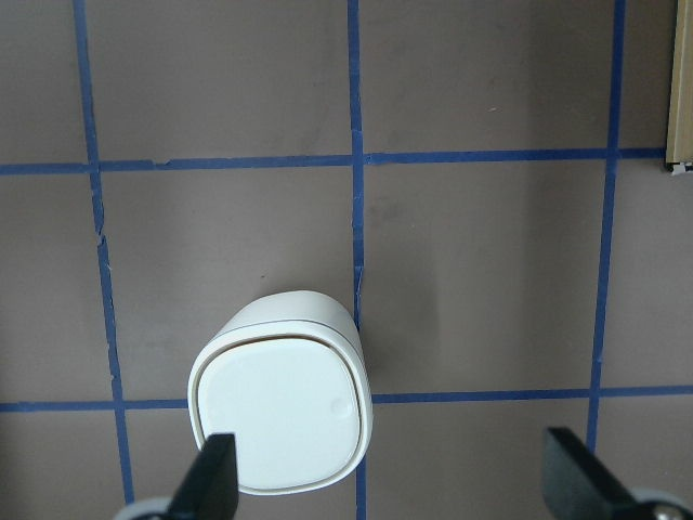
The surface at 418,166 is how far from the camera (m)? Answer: 0.462 m.
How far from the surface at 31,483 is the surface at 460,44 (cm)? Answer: 60.9 cm.
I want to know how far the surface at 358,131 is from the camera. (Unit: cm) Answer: 45.6 cm.
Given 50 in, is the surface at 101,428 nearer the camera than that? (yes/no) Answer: Yes.
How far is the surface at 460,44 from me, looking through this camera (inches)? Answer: 17.5 in.
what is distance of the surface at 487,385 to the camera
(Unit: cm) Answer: 50.2 cm.
